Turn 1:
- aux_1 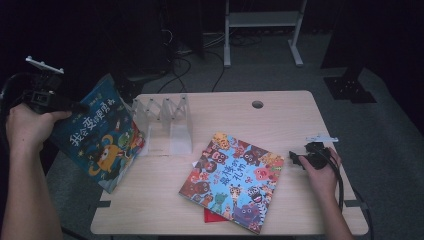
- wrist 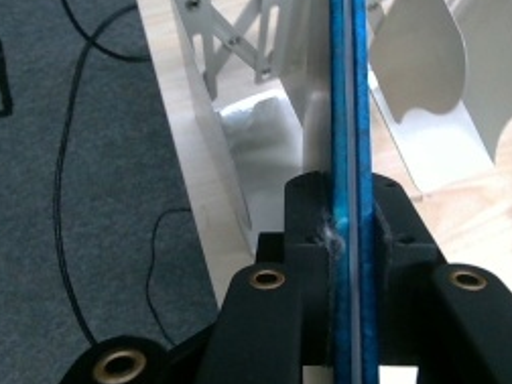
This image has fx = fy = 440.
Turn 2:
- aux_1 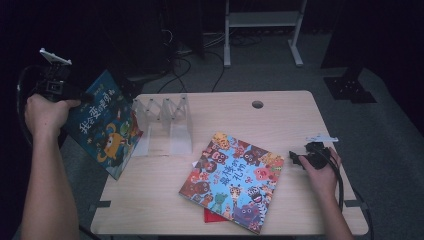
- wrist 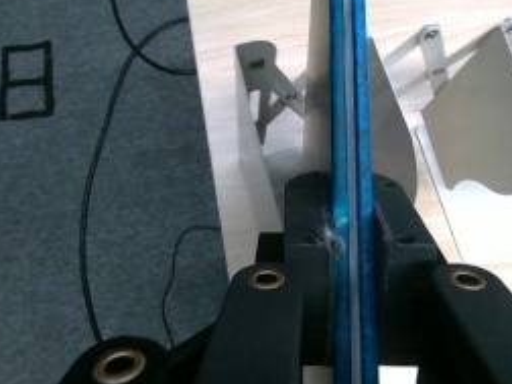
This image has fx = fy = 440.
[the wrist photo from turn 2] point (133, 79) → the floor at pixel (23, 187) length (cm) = 35.2
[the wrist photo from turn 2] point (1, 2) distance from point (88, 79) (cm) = 31.9
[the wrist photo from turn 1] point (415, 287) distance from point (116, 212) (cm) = 101.2
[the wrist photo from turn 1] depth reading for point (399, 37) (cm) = 33.8
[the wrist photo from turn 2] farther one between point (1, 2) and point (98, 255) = point (1, 2)
